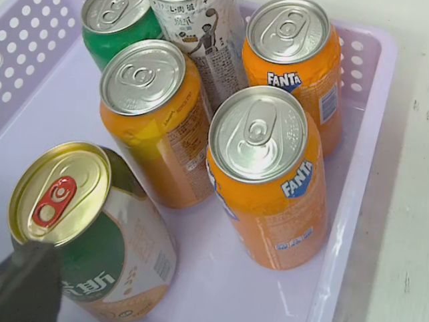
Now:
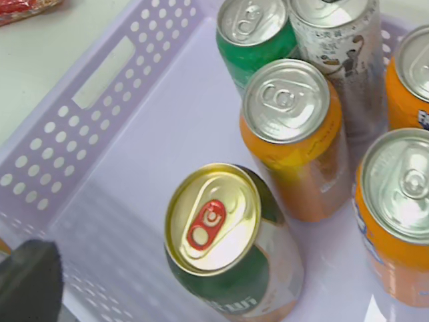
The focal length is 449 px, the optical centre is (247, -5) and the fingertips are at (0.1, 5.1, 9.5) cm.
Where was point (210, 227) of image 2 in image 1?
[58, 202]
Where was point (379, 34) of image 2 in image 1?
[240, 16]
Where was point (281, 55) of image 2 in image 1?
[144, 39]
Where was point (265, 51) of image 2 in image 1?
[129, 38]
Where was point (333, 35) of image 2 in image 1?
[187, 9]
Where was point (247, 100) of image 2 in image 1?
[107, 81]
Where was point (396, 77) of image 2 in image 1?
[248, 47]
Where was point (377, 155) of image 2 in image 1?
[226, 115]
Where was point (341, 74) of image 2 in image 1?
[201, 52]
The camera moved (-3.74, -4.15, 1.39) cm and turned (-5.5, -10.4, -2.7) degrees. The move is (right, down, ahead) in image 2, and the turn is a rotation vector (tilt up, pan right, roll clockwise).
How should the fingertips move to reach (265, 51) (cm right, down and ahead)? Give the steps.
Same point in image 1: (129, 38)
Lens distortion: small
With the camera's turn undone = (129, 38) rotated by (5.5, 10.4, 2.7) degrees = (213, -9)
Parallax in y = -9 − 51 = -60 px
Pixels from centre = -9 − (-5) = -4 px
Depth = (focal length × move down − pixels from centre × move ahead) ÷ parallax = (449 × (-4.15) − (-4) × 1.39) ÷ (-60) = (-1863.35 − (-5.56)) ÷ (-60) = -1857.79 ÷ (-60) = 31.0 cm
Right of the camera ≈ 1.2 cm
Down from the camera ≈ 3.6 cm
Offset = (right, down, depth) − fingertips = (1.2, 3.6, 31.0) − (0.1, 5.1, 9.5) = (1.1, -1.5, 21.5) cm
Would the fingertips close on that exact spot? no
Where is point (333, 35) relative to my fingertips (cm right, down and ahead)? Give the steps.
Same point in image 1: (187, 9)
Lens distortion: small
With the camera's turn undone = (187, 9) rotated by (5.5, 10.4, 2.7) degrees = (269, -35)
Parallax in y = -35 − 35 = -70 px
Pixels from centre = -35 − (-5) = -30 px
Depth = (focal length × move down − pixels from centre × move ahead) ÷ parallax = (449 × (-4.15) − (-30) × 1.39) ÷ (-70) = (-1863.35 − (-41.7)) ÷ (-70) = -1821.65 ÷ (-70) = 26.0 cm
Right of the camera ≈ 5.0 cm
Down from the camera ≈ 2.1 cm
Offset = (right, down, depth) − fingertips = (5.0, 2.1, 26.0) − (0.1, 5.1, 9.5) = (4.9, -3.0, 16.5) cm
Would the fingertips close on that exact spot? no
